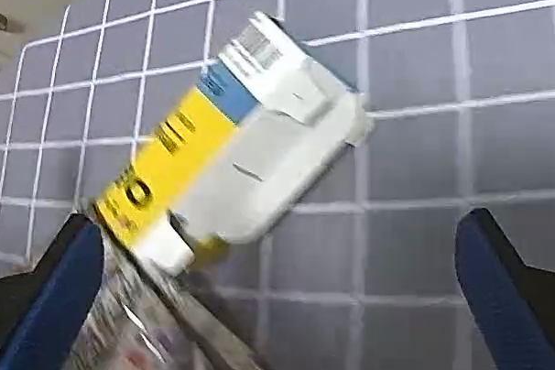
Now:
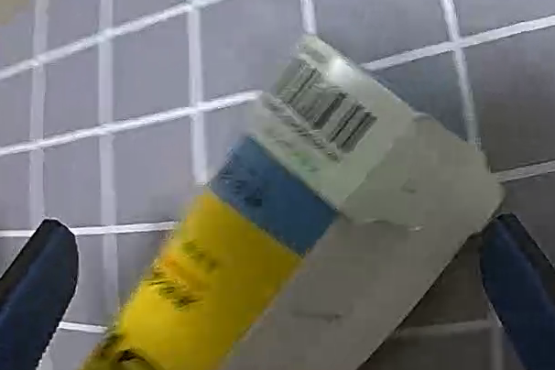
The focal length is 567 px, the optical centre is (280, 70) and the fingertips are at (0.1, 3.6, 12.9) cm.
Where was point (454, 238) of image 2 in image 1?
[331, 139]
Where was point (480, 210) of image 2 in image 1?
[347, 122]
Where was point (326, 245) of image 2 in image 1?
[253, 124]
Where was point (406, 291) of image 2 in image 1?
[304, 170]
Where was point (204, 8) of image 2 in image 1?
[217, 1]
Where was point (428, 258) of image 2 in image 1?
[315, 150]
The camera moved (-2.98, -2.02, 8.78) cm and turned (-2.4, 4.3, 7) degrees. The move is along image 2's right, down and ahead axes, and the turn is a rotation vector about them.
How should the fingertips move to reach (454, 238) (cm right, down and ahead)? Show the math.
Match in image 1: (331, 139)
Lens distortion: large, but it has little effect on this depth
Without the rotation = (331, 139) rotated by (2.4, -4.3, -7) degrees = (295, 111)
Shift in x = 295 - 454 = -159 px
Pixels from centre = 295 - 280 = 15 px
Depth = (focal length * move right - pixels from centre * move ahead) / shift = (567 * (-2.98) - 15 * 8.78) / (-159) = (-1689.66 - 131.7) / (-159) = -1821.36 / (-159) = 11.5 cm
Right of the camera ~ 3.7 cm
Down from the camera ~ 3.6 cm
Offset = (right, down, depth) - fingertips = (3.7, 3.6, 11.5) - (0.1, 3.6, 12.9) = (3.6, 0.0, -1.4) cm
Between the fingers? maybe
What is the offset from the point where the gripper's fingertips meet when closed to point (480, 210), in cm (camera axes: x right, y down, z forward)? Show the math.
Match in image 1: (347, 122)
Lens distortion: large, but it has little effect on this depth
Without the rotation = (347, 122) rotated by (2.4, -4.3, -7) degrees = (308, 92)
Shift in x = 308 - 480 = -172 px
Pixels from centre = 308 - 280 = 28 px
Depth = (focal length * move right - pixels from centre * move ahead) / shift = (567 * (-2.98) - 28 * 8.78) / (-172) = (-1689.66 - 245.84) / (-172) = -1935.5 / (-172) = 11.3 cm
Right of the camera ~ 4.3 cm
Down from the camera ~ 3.0 cm
Offset = (right, down, depth) - fingertips = (4.3, 3.0, 11.3) - (0.1, 3.6, 12.9) = (4.2, -0.6, -1.6) cm
Between the fingers? maybe
